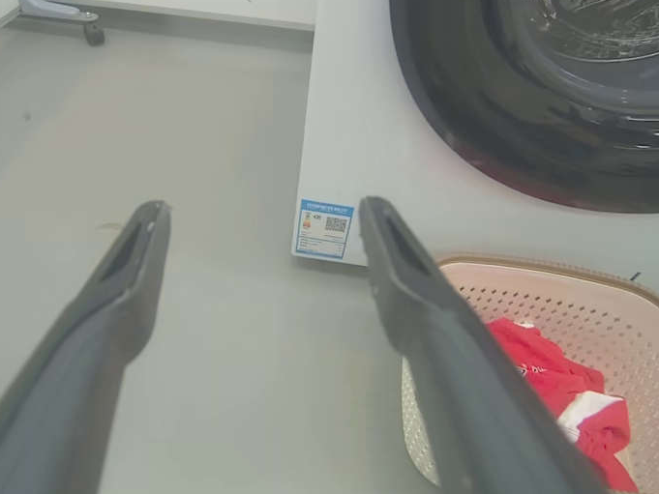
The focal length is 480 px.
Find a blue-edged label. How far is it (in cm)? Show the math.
Location: (326, 217)
Endpoints: (297, 225), (348, 233)
Size in pixels = √((348 − 297)² + (233 − 225)²) = 52 px
Actual size ≈ 7.0 cm
Distance = focal length × actual size / size in pixels = 480 × 7.0 / 52 = 64.6 cm
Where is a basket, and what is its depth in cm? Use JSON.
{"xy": [618, 329], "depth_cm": 55.0}
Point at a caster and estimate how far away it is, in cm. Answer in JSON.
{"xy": [94, 34], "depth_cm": 125.4}
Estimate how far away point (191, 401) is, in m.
0.57
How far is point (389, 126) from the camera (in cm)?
50.9
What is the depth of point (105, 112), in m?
1.02
